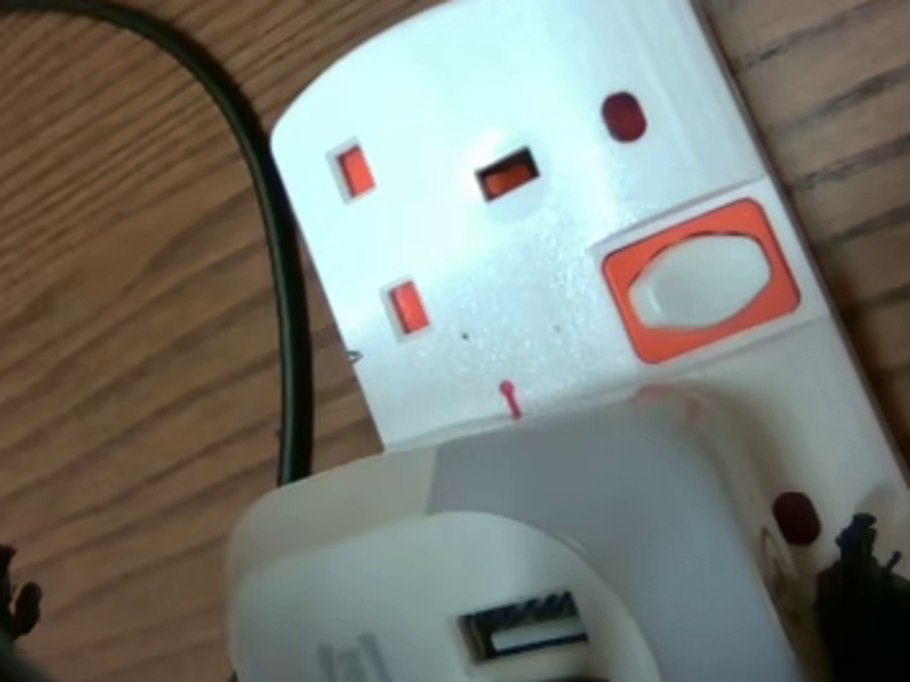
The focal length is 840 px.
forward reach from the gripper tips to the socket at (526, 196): 1.4 inches
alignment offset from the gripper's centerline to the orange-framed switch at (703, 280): 1.4 inches right, 1.1 inches up
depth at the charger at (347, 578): 3.6 inches
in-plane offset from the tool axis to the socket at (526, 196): 0.6 inches right, 1.4 inches up
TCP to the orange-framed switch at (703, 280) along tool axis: 1.0 inches
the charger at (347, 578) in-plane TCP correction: 0.3 inches left, 0.2 inches up
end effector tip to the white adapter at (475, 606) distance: 0.5 inches
